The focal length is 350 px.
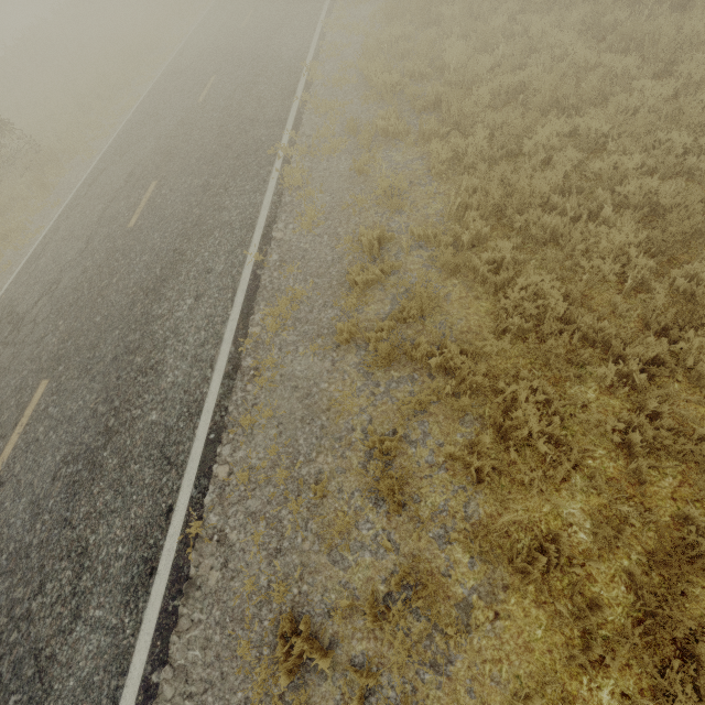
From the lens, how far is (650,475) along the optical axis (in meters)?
3.71

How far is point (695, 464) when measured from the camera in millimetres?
3652

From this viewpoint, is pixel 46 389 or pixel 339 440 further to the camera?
pixel 46 389

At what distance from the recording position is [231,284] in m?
6.57

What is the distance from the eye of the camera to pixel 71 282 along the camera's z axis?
316 inches

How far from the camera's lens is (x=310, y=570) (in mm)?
3980

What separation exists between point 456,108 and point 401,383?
612 centimetres

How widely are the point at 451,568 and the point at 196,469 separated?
345 cm

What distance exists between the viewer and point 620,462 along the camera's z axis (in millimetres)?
3842

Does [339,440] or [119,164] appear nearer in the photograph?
[339,440]

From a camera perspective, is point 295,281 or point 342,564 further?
point 295,281

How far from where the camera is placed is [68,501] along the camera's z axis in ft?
16.5

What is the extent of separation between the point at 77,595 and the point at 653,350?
7.50m

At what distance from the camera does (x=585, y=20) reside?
7.55 metres

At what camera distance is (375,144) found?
7.89 meters

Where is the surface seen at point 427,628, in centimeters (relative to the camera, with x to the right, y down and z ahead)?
(74, 270, 345)

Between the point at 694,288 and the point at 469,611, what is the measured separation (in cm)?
464

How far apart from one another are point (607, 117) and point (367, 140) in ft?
14.5

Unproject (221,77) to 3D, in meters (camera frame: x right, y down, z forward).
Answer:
(-4.43, -9.33, 11.97)

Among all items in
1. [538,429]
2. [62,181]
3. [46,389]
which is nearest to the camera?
[538,429]

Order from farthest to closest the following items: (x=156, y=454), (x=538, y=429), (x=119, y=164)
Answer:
(x=119, y=164)
(x=156, y=454)
(x=538, y=429)

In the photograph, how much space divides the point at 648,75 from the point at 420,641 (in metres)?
9.70

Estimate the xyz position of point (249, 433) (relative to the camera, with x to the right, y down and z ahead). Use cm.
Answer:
(-148, 117, 508)
